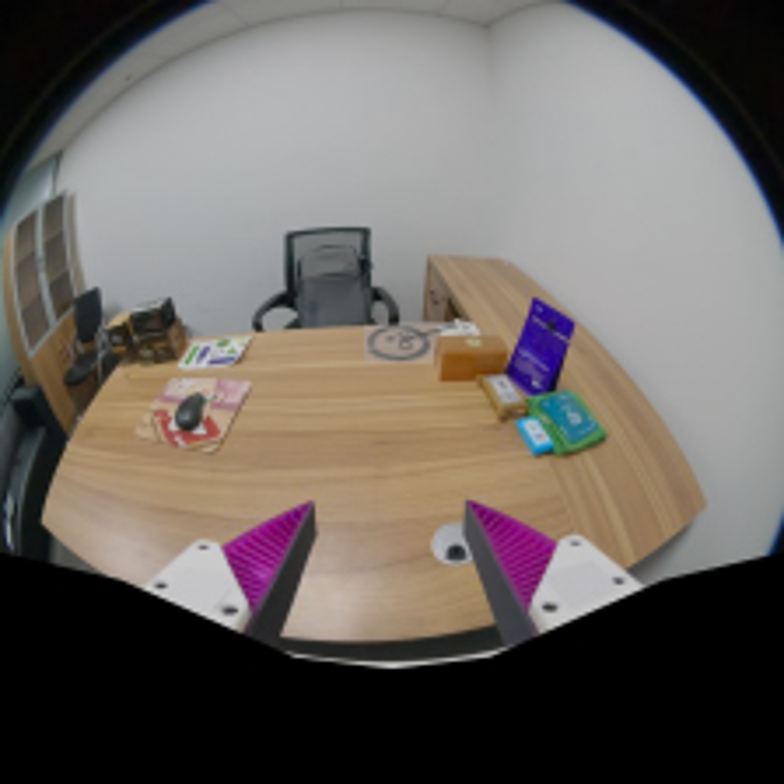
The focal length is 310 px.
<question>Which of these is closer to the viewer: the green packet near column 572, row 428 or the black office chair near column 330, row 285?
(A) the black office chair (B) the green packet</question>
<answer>B</answer>
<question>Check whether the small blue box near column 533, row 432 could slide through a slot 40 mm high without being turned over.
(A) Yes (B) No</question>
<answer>A</answer>
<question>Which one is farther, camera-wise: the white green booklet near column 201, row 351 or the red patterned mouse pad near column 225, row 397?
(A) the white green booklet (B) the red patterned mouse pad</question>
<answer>A</answer>
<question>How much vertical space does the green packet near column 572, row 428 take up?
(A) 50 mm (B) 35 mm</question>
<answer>B</answer>
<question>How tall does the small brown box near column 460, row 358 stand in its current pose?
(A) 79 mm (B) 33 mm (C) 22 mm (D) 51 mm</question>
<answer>A</answer>
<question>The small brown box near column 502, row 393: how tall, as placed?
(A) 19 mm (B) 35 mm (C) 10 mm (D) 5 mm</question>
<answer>B</answer>
